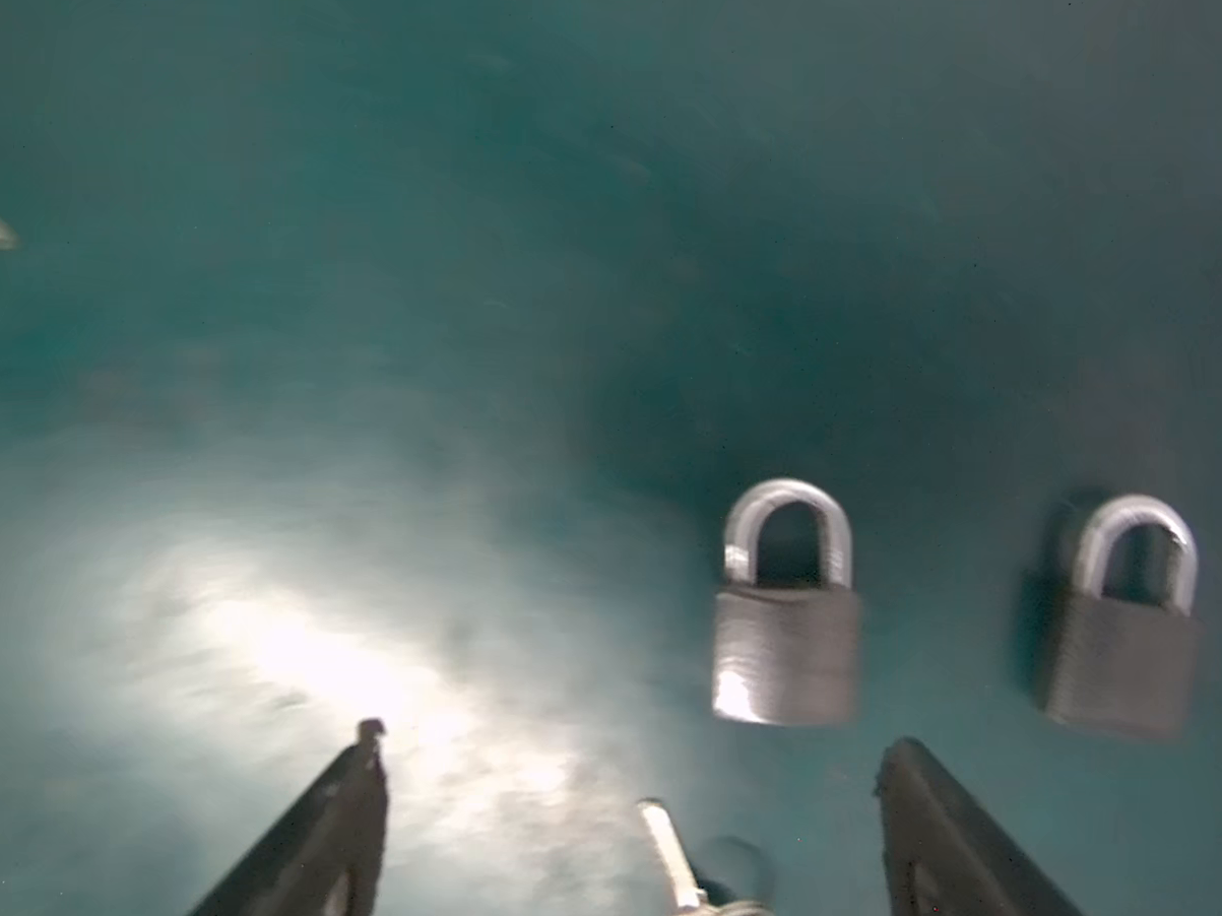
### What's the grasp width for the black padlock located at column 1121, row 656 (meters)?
0.031

